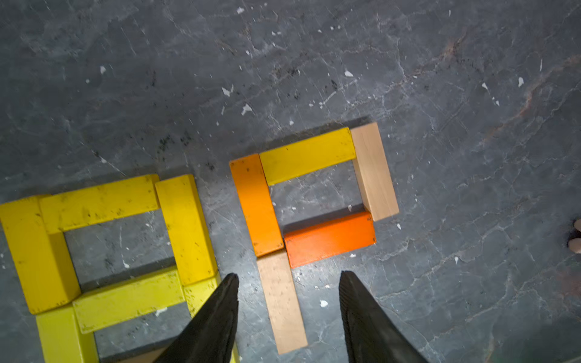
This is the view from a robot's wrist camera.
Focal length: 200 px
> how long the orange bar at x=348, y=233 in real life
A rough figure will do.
around 9 centimeters
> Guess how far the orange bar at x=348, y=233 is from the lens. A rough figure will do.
around 20 centimeters
